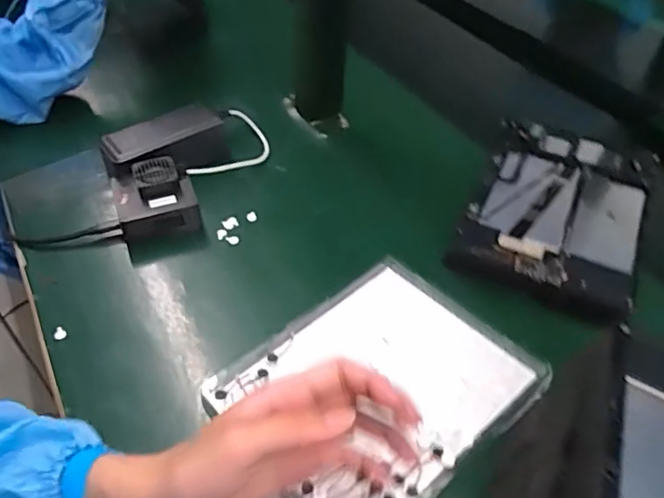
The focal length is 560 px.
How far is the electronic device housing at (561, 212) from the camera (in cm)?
53.7
